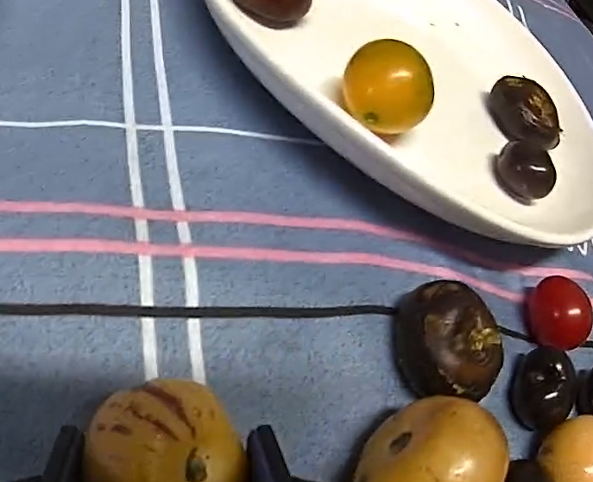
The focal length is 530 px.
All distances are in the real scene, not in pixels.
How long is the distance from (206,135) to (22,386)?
0.365ft

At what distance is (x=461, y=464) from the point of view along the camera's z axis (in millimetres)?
119

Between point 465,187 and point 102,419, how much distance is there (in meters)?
0.192

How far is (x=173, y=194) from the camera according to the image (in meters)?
0.171

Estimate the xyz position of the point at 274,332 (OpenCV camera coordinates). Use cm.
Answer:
(-0.6, 2.8, 16.0)

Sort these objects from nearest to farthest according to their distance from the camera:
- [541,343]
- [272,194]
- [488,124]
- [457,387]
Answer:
1. [457,387]
2. [272,194]
3. [541,343]
4. [488,124]

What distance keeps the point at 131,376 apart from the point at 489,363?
4.59 inches

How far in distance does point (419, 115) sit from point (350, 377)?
108mm

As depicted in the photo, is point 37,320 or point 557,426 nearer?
point 37,320

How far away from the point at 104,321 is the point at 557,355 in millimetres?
165

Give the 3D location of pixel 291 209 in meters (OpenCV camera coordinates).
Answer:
(-0.002, -0.011, 0.188)

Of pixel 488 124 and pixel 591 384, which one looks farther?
pixel 488 124

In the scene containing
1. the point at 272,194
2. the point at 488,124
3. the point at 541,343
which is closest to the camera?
the point at 272,194

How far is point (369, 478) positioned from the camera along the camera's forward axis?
12.9 centimetres

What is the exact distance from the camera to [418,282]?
0.198 metres

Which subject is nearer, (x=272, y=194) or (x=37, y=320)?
(x=37, y=320)

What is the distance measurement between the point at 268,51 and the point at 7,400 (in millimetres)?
138

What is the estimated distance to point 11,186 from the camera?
0.147m

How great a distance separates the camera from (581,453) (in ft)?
0.525

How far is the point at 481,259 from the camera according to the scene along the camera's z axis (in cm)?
22.3

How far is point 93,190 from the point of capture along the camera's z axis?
0.159 m

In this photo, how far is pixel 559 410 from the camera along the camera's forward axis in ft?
0.587

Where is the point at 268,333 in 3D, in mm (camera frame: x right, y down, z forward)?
(-8, 28, 159)
